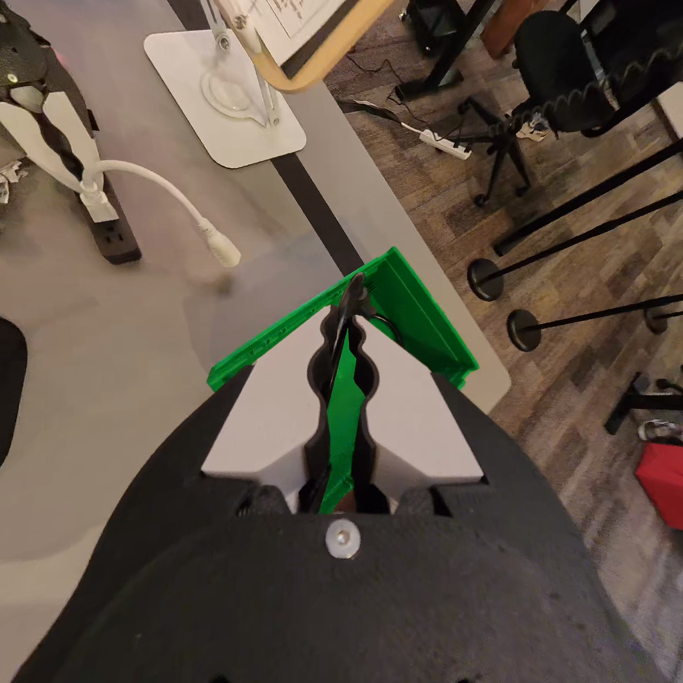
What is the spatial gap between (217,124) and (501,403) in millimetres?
1604

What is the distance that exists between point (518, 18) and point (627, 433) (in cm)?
268.7

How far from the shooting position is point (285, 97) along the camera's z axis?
0.49 metres

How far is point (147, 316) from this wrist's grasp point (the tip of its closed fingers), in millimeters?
328

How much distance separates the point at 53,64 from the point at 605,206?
121.23 inches

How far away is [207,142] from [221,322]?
10.90 inches

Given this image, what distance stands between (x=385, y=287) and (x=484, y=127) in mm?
2035

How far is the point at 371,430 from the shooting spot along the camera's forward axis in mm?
74

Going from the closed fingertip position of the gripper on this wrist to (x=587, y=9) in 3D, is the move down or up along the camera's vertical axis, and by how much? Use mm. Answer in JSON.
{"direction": "up", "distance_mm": 2830}

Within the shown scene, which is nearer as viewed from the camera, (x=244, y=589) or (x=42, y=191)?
(x=244, y=589)

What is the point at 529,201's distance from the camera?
6.117ft

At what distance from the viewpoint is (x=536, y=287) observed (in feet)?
5.73

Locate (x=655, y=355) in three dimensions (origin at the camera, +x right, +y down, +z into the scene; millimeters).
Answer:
(2272, 104, 2074)

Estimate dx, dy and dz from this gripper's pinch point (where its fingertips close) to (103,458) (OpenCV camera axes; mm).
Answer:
(-271, 147, 173)

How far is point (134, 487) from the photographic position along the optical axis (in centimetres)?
6.1

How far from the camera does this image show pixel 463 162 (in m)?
1.71

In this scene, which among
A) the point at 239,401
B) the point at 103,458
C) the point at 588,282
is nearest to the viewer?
the point at 239,401

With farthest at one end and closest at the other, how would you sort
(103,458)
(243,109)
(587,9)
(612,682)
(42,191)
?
(587,9)
(243,109)
(42,191)
(103,458)
(612,682)

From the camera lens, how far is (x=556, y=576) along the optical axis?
0.05 m

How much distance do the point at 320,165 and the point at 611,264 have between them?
256.6 centimetres

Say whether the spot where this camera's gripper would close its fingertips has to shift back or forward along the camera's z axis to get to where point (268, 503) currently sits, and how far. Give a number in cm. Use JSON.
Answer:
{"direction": "back", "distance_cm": 9.5}

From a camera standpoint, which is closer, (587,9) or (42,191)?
(42,191)

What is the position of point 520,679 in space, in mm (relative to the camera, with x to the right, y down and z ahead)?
(23, 43, 36)

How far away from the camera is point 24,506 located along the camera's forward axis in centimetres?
29.6

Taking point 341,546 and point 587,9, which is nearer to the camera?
point 341,546

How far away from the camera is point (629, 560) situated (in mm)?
1614

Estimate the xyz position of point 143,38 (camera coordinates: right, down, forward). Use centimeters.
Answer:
(-29.4, -45.0, 42.5)
